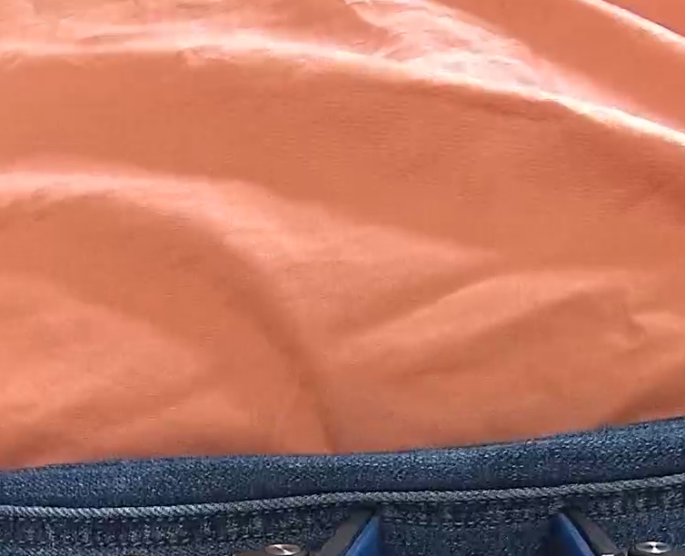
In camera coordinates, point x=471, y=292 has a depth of 7 in.
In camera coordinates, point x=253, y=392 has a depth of 6 in.
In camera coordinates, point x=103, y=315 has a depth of 7 in.
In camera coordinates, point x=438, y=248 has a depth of 7 in.
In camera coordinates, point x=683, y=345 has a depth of 6 in.
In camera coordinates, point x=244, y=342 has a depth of 7 in.
